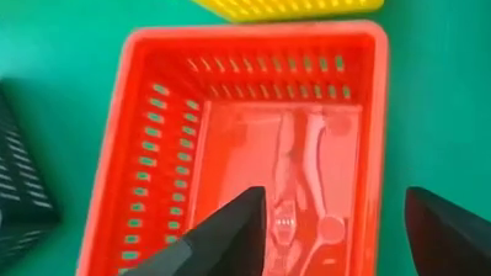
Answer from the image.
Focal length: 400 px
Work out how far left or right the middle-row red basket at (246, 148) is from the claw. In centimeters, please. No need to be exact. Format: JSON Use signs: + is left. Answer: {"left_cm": 4}
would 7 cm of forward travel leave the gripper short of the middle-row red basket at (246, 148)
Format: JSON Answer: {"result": true}
